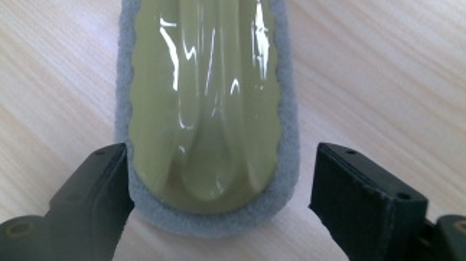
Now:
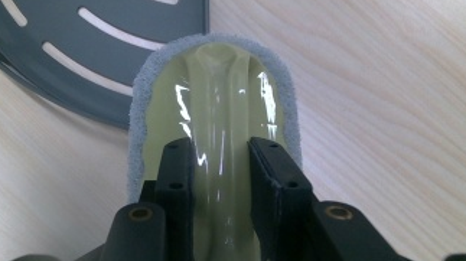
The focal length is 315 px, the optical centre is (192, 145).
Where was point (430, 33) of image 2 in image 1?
out of view
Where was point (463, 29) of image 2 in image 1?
out of view
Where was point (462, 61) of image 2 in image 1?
out of view
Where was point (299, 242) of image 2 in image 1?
on the gripper
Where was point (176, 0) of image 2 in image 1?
out of view
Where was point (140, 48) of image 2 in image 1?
out of view
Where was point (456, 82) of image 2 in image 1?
out of view
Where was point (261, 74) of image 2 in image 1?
moved
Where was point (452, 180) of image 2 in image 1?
out of view
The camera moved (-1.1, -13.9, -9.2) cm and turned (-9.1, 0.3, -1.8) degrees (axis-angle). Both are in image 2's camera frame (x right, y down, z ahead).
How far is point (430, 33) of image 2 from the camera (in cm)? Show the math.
Match in image 1: out of view, so can't triangulate
Depth by eye ≈ 25.2 cm
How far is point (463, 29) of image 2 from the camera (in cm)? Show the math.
Match in image 1: out of view, so can't triangulate
Depth by eye ≈ 25.1 cm
